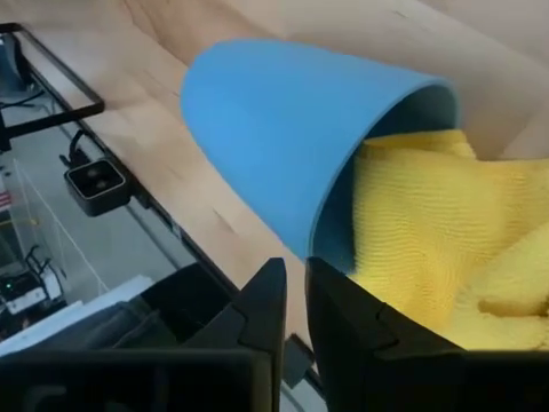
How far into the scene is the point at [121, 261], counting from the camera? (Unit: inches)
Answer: The depth is 107.3 inches.
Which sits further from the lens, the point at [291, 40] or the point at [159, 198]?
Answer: It would be the point at [159, 198].
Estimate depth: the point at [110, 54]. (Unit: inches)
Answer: Somewhere near 12.2 inches.
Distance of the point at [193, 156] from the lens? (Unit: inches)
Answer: Depth: 11.1 inches.
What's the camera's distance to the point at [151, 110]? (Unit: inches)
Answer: Maybe 11.7 inches.
